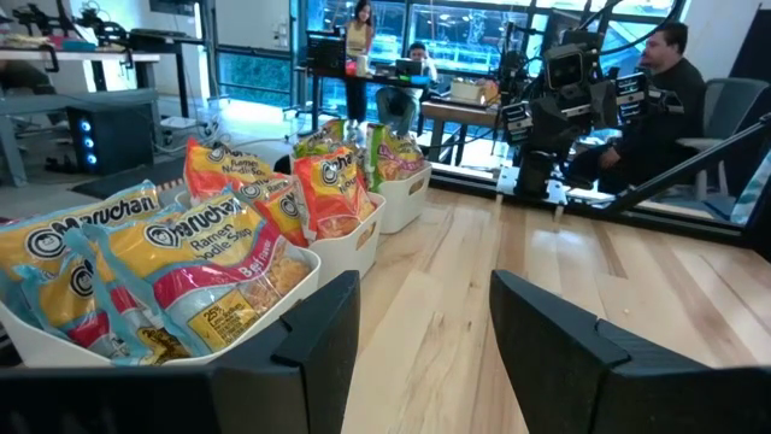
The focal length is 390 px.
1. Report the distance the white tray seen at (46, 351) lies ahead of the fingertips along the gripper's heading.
Approximately 10.4 centimeters.
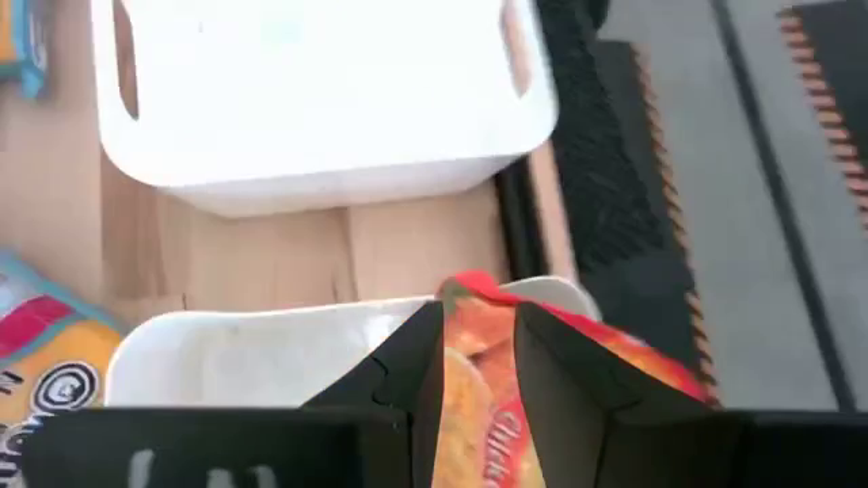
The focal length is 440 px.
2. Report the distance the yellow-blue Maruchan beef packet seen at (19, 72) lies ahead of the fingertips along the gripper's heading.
Approximately 14.8 centimeters.
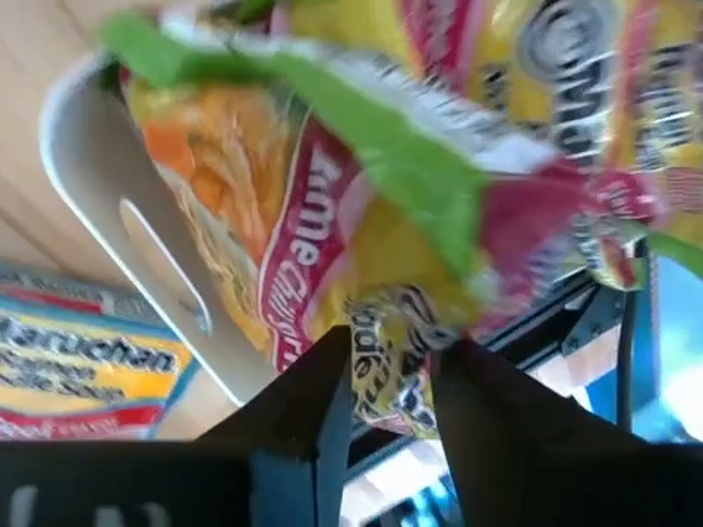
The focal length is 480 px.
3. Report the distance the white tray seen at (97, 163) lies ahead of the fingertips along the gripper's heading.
Approximately 3.1 centimeters.
